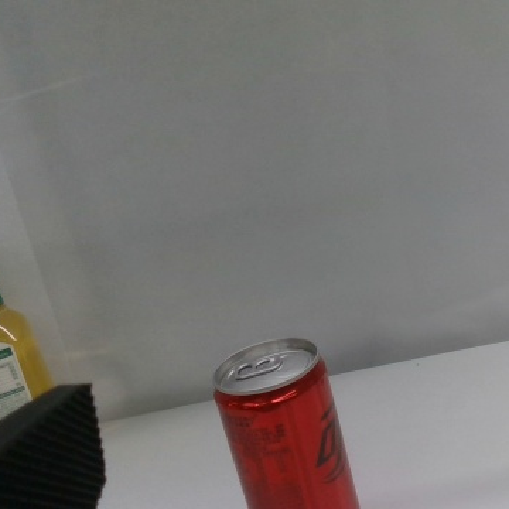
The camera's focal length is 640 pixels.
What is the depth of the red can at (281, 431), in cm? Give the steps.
Physical size ≈ 5.3 cm
Edges: (229, 444), (336, 419)
Size in the image = √((336 - 229)² + (444 - 419)²) = 110 px
Depth = focal length · physical size / size in the image = 640 · 5.3 / 110 = 30.8 cm
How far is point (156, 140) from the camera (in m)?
0.56
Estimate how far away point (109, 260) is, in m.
0.59
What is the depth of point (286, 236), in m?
0.60
